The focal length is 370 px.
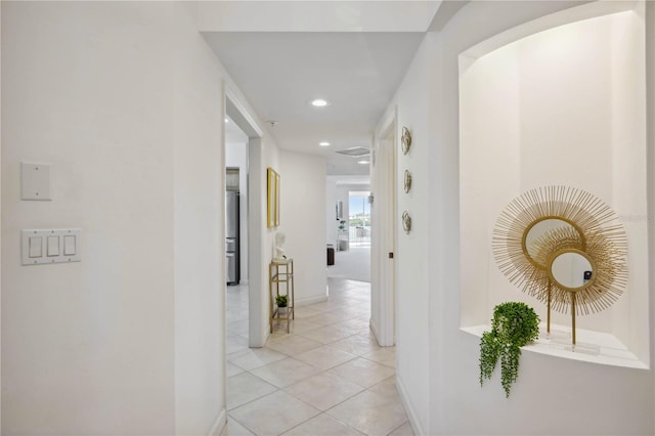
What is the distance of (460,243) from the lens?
1.79m

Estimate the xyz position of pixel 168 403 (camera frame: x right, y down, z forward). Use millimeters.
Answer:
(-673, 786, 1562)

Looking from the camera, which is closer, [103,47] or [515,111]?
[103,47]

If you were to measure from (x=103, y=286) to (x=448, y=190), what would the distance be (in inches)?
62.7

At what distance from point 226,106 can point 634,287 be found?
98.4 inches

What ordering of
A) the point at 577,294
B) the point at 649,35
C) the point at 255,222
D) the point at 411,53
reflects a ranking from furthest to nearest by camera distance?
the point at 255,222 → the point at 411,53 → the point at 577,294 → the point at 649,35

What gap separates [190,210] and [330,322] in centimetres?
312

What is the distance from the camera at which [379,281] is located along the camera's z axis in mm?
3807

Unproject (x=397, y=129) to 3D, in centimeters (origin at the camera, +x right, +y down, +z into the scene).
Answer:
(52, -66, 276)

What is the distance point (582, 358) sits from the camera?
144 centimetres

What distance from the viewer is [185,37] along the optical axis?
67.2 inches

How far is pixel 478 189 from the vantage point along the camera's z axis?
182 centimetres

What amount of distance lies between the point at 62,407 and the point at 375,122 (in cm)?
324

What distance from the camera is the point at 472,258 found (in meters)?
1.80

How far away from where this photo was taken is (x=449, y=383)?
6.08 feet

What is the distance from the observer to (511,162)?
6.07 feet

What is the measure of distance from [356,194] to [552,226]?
544 inches

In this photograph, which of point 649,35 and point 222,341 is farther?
point 222,341

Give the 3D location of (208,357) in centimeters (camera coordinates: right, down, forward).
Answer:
(-66, 78, 205)

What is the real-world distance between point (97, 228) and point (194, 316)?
2.08ft

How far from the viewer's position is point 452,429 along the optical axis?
6.02 ft

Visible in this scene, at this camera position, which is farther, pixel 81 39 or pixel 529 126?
pixel 529 126

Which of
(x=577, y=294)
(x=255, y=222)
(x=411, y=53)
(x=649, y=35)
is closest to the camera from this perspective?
(x=649, y=35)
